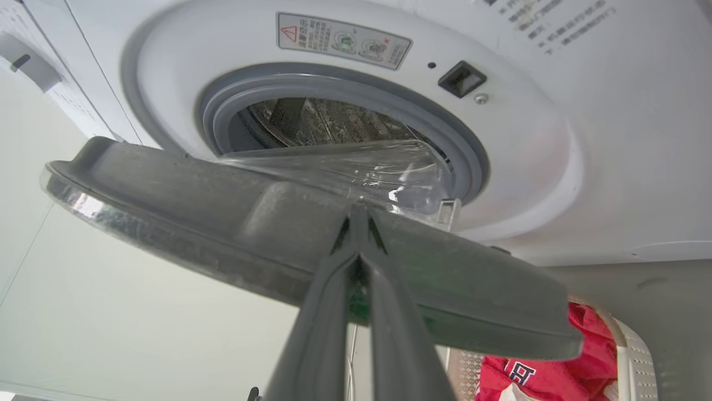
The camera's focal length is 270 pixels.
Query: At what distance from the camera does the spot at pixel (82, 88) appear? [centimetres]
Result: 27.2 cm
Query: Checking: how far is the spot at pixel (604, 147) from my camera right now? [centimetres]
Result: 18.4 cm
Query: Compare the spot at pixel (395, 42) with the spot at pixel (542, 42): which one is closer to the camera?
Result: The spot at pixel (542, 42)
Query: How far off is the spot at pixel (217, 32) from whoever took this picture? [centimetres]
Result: 18.4 cm
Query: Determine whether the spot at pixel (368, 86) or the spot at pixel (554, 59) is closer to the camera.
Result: The spot at pixel (554, 59)
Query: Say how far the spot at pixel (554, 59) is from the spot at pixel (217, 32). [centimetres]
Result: 20.4 cm
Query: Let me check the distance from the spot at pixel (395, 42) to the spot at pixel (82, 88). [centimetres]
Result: 32.3 cm
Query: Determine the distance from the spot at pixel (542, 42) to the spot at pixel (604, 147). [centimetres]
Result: 10.9 cm
